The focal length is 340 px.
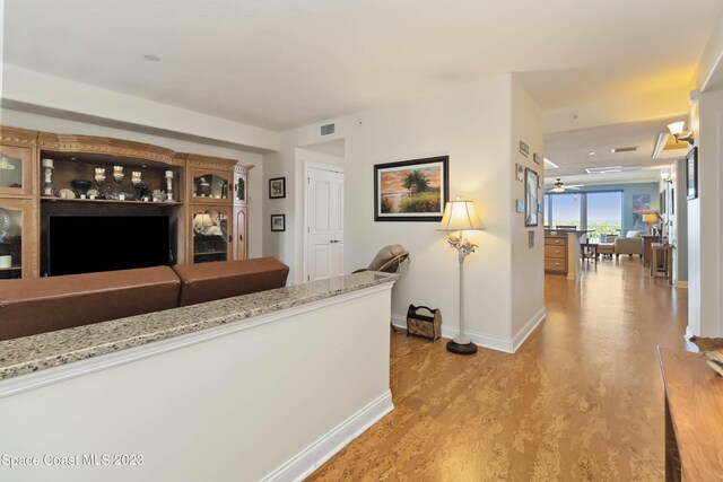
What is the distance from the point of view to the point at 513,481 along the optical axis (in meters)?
1.62

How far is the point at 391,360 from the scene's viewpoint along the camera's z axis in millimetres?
3039

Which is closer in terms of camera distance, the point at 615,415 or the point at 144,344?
the point at 144,344

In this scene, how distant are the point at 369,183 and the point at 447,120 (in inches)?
46.2

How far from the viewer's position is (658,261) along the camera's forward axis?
23.7 feet

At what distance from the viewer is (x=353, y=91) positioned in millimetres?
3727

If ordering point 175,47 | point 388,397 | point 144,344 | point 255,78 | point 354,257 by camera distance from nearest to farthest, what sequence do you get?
point 144,344
point 388,397
point 175,47
point 255,78
point 354,257

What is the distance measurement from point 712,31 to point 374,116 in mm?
2947

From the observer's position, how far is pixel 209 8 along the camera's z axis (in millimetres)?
2281

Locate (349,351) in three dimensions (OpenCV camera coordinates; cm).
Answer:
(-7, 62, 192)

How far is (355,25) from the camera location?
2.46 meters

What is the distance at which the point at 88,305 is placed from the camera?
1.22 meters

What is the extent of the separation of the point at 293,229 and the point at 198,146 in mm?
1789

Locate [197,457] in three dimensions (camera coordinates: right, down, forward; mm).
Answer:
(-589, 777, 1234)

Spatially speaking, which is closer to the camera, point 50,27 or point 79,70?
point 50,27

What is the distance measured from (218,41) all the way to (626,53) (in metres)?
3.32

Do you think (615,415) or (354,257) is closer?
(615,415)

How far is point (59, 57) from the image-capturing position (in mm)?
2955

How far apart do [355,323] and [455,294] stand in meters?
1.97

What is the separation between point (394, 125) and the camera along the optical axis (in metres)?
4.04

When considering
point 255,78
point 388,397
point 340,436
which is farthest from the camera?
point 255,78

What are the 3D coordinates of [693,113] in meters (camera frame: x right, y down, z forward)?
(3.18, -1.22, 3.30)

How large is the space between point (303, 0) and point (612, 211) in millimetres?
13739
